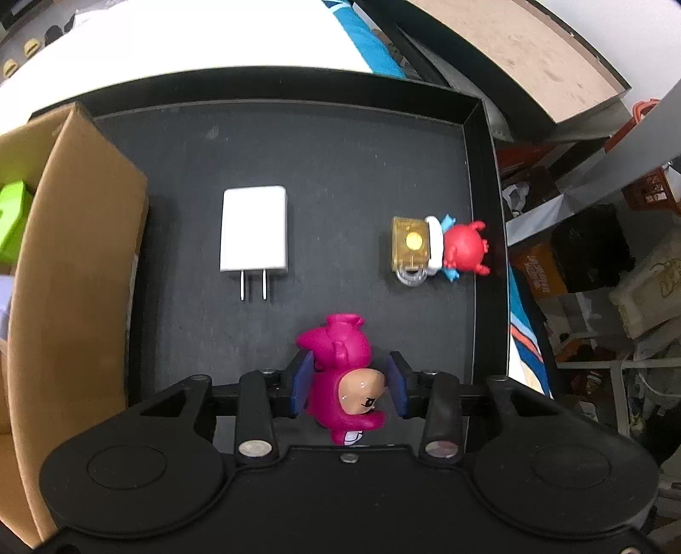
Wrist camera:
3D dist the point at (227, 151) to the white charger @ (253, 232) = 75 mm
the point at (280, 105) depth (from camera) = 204 mm
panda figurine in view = false
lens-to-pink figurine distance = 124 mm
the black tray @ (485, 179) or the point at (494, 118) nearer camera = the black tray @ (485, 179)
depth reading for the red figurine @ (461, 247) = 173 mm
